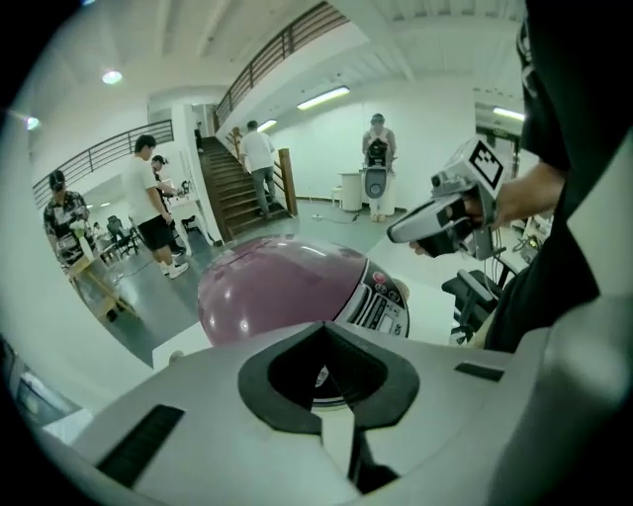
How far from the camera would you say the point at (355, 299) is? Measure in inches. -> It's 6.2in away.
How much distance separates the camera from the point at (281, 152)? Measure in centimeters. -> It's about 231.3cm away.
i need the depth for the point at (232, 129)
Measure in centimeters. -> That's 299.5cm.
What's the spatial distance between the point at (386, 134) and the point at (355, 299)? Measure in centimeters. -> They're about 256.5cm apart.
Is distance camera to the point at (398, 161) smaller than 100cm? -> nope
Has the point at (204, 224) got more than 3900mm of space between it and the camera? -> nope
